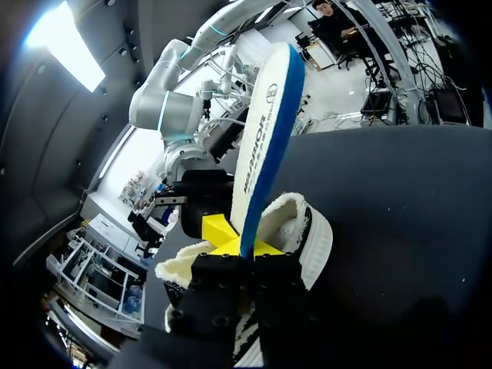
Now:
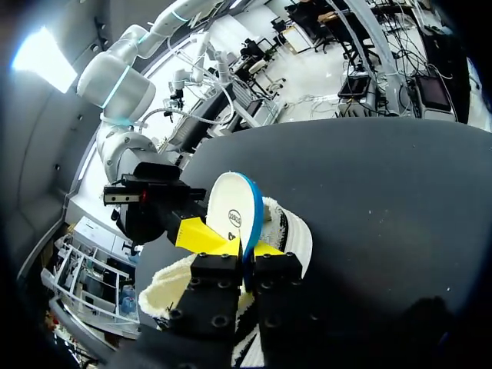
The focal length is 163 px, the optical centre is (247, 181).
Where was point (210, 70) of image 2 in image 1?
[237, 83]
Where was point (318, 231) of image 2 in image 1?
[338, 226]
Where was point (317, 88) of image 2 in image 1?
[341, 105]
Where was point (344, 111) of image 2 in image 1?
[366, 127]
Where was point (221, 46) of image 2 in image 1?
[247, 60]
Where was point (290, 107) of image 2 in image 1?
[314, 123]
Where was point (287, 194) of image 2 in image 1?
[313, 194]
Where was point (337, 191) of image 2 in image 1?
[359, 191]
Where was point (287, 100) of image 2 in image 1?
[311, 116]
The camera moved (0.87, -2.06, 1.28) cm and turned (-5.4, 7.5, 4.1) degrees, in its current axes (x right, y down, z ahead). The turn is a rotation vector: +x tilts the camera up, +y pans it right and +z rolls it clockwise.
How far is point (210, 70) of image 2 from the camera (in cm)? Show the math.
Same point in image 1: (237, 83)
Lens distortion: too large to triangulate
Depth: about 163.8 cm
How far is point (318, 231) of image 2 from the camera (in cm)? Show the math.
Same point in image 1: (338, 226)
Lens distortion: too large to triangulate
Depth: about 14.0 cm
